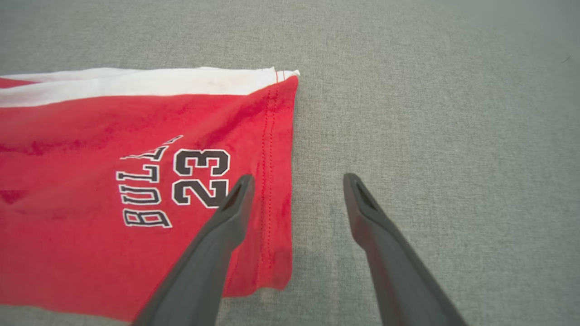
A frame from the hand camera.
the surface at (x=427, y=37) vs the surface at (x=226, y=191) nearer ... the surface at (x=226, y=191)
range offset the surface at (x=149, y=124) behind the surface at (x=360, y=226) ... 6.2 cm
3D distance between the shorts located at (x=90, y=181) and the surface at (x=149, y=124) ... 4.7 cm
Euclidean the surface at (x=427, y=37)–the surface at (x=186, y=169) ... 26.2 cm
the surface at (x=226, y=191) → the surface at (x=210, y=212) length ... 1.5 cm
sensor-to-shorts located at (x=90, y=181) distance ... 12.4 cm
